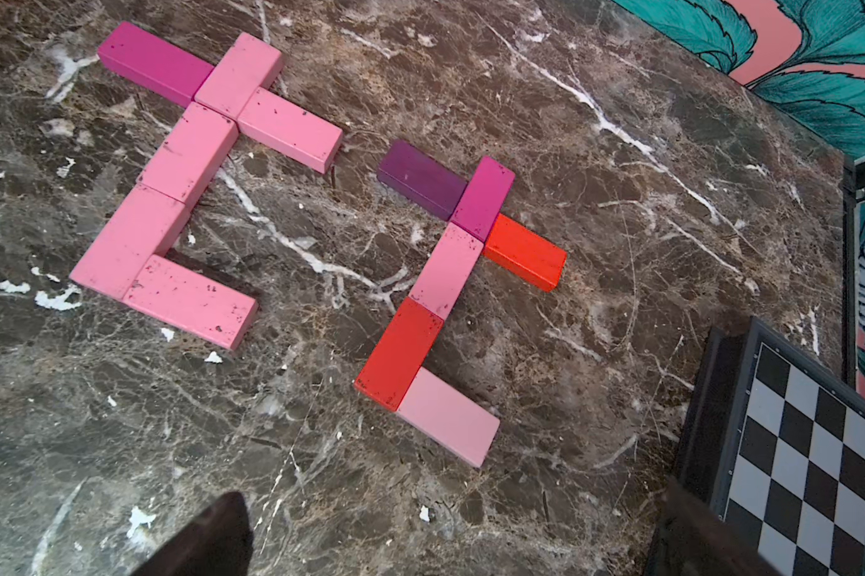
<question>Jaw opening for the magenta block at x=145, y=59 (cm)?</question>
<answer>3.1 cm wide.</answer>
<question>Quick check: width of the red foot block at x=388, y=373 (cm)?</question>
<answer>Maybe 2.9 cm.</answer>
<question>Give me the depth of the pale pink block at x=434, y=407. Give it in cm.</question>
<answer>The camera is 25.9 cm from the pale pink block at x=434, y=407.</answer>
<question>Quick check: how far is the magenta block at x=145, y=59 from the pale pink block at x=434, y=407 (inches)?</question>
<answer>Around 10.8 in, point to point.</answer>
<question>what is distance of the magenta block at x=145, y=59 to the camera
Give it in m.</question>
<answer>I'd say 0.269 m.</answer>
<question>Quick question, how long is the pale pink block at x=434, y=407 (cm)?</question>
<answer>Looks like 5.9 cm.</answer>
